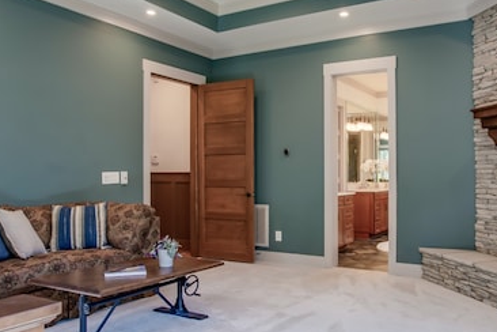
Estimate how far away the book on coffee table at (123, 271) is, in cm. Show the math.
Edge pixels: (104, 273), (146, 271)
True span ≈ 28.6 cm
Span in the image = √((146 − 104)² + (273 − 271)²) = 42 px
Focal length ≈ 440 px
Depth = focal length × true span ÷ span in the image = 440 × 28.6 ÷ 42 = 299.6 cm
